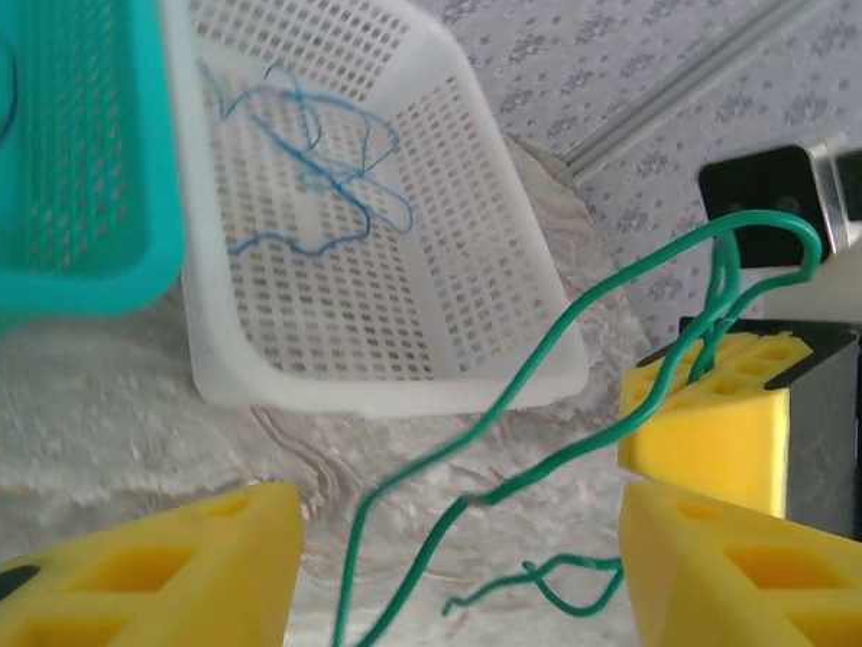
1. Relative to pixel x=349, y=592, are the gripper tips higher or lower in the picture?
In the picture, the gripper tips appear higher than pixel x=349, y=592.
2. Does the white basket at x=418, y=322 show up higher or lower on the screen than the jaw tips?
In the frame, the white basket at x=418, y=322 appears higher than the jaw tips.
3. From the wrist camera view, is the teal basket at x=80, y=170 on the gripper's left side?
Yes.
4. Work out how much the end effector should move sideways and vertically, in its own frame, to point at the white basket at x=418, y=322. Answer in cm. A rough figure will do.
Move the gripper 3 cm left and 13 cm down.
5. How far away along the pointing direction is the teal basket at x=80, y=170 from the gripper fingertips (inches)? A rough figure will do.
The teal basket at x=80, y=170: 7 in.
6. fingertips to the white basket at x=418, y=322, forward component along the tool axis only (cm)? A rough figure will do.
32 cm more.
